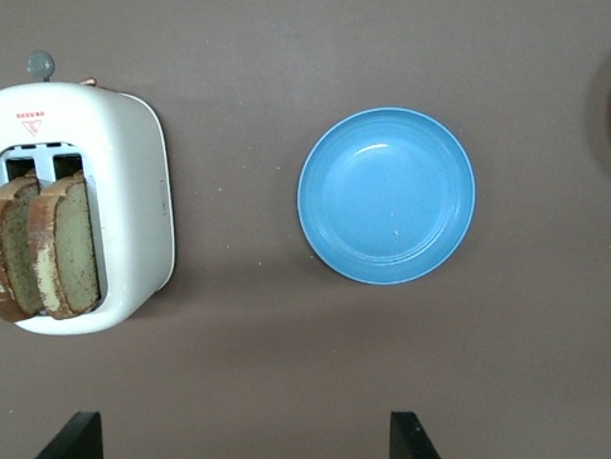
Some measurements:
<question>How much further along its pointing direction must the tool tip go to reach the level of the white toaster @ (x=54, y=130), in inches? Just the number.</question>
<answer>10.0</answer>
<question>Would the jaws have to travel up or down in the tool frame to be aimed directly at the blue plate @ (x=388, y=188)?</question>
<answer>up</answer>
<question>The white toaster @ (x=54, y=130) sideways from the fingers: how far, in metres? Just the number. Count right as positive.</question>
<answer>-0.177</answer>
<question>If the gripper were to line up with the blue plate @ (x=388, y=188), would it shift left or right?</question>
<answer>right</answer>
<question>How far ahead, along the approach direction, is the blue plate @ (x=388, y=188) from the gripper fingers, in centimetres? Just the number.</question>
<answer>40.8</answer>
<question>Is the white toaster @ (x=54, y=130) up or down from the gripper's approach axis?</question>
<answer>up</answer>
